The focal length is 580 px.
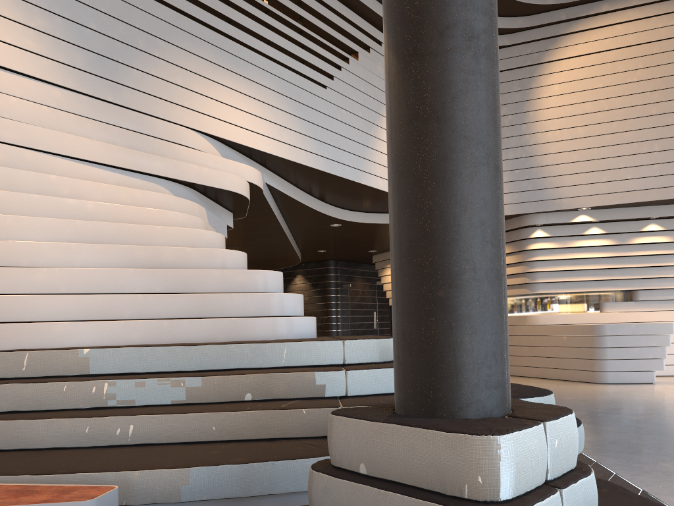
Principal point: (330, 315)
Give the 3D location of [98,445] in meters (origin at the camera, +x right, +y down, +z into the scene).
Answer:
(-1.26, 0.70, 3.15)

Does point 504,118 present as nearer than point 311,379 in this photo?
No

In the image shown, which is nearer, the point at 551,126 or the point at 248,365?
the point at 248,365

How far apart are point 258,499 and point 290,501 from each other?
0.16 m

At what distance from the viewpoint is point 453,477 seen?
1526mm

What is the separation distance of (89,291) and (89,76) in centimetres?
190

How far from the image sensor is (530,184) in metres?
9.22

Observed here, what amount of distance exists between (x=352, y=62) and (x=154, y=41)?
10.7 feet

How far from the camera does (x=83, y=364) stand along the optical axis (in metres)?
3.53

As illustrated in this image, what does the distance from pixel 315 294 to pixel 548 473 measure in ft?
44.6

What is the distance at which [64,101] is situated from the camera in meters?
4.44

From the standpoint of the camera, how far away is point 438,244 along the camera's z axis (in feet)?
5.77

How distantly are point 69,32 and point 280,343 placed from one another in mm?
2990

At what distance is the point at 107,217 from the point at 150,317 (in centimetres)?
97

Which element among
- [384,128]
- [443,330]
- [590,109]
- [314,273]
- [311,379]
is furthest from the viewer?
[314,273]

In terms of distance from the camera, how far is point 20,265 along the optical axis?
12.4 ft

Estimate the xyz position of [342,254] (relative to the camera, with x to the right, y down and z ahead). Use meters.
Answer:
(0.30, -1.47, 13.96)

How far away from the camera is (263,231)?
9.21 metres

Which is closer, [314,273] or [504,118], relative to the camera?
[504,118]

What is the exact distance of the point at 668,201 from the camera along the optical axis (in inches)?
342

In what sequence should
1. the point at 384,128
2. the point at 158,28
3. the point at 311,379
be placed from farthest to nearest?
the point at 384,128, the point at 158,28, the point at 311,379

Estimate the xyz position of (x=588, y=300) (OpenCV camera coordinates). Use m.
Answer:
(4.50, -0.26, 10.10)

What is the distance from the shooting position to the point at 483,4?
5.89ft
